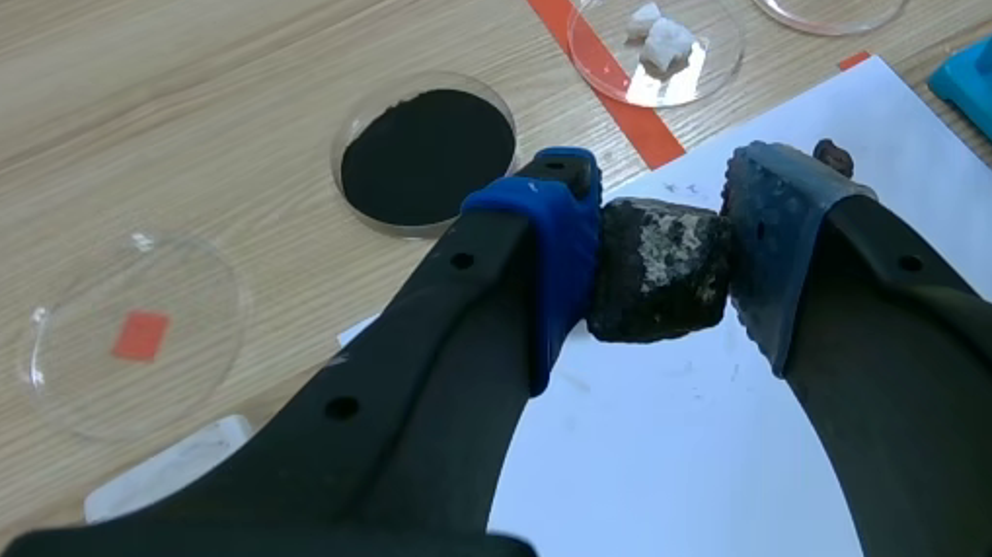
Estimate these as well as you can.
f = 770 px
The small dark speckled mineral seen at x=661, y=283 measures 2.2 centimeters across.
